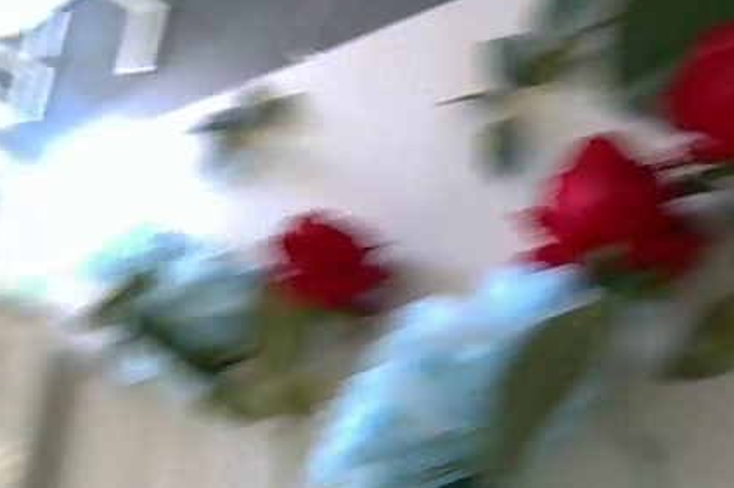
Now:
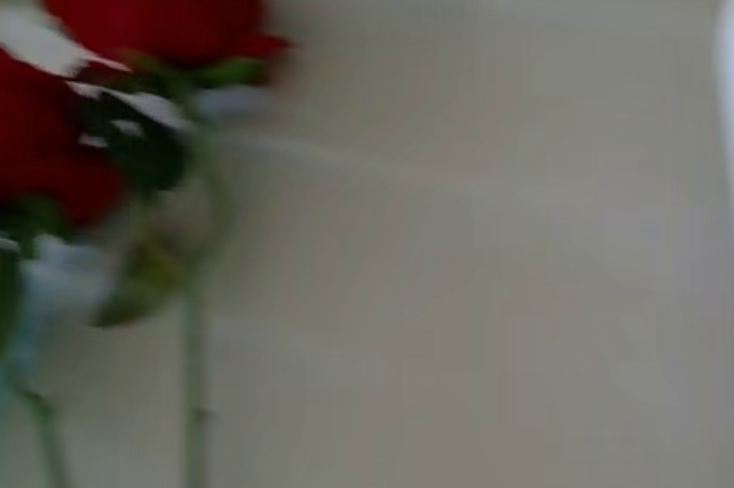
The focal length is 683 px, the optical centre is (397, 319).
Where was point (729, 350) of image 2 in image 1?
out of view
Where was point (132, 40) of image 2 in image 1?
out of view
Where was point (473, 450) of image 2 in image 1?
out of view
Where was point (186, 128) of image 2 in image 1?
out of view
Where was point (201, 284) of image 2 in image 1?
out of view
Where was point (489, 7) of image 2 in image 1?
out of view
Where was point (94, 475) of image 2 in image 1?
out of view
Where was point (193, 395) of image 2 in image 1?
out of view
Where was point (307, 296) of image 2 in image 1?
out of view
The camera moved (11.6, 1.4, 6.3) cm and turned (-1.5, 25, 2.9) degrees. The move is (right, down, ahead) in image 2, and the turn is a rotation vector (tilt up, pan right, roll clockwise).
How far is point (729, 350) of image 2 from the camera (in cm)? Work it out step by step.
Same point in image 1: out of view, so can't triangulate
Estimated depth ≈ 22.8 cm
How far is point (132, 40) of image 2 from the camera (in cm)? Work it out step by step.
Same point in image 1: out of view, so can't triangulate
Estimated depth ≈ 25.6 cm
